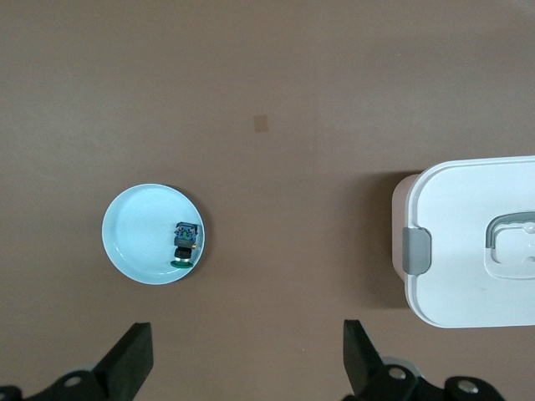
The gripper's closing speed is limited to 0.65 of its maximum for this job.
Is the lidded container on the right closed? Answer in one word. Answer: Yes
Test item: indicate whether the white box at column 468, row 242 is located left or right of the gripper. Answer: right
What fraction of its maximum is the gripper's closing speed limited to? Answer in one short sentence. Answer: The gripper's closing speed is limited to 0.65 of its maximum.
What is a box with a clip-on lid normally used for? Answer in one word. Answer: Storage
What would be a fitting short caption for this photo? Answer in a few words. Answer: Small toy on a plate
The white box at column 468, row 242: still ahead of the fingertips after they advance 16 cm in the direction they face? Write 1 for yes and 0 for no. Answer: 1
